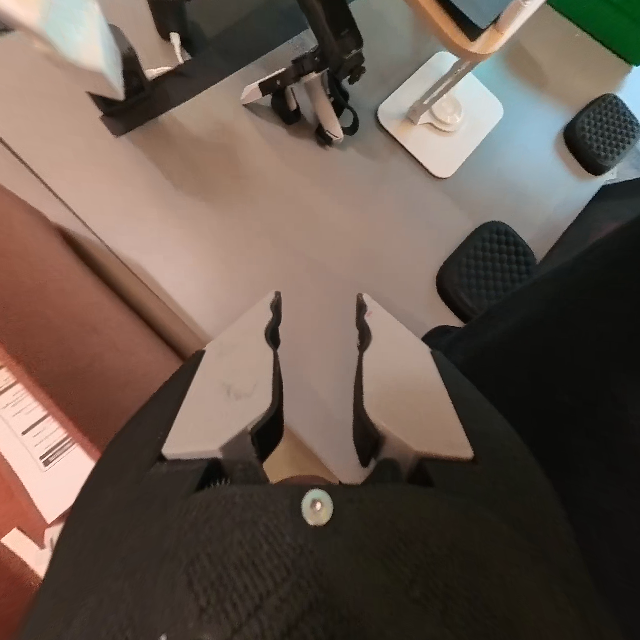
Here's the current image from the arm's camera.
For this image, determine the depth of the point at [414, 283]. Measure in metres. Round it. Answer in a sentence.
The point at [414, 283] sits 0.43m from the camera.
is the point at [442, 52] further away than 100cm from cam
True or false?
false
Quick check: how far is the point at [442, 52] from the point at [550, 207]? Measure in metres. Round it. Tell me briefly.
Straight-line distance, the point at [442, 52] to the point at [550, 207]: 0.35m.
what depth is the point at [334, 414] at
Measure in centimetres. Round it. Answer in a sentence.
The point at [334, 414] appears at a camera distance of 37cm.
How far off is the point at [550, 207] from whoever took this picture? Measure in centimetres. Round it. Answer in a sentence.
Looking through the camera, the point at [550, 207] is about 50cm away.
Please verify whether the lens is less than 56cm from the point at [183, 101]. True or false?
true
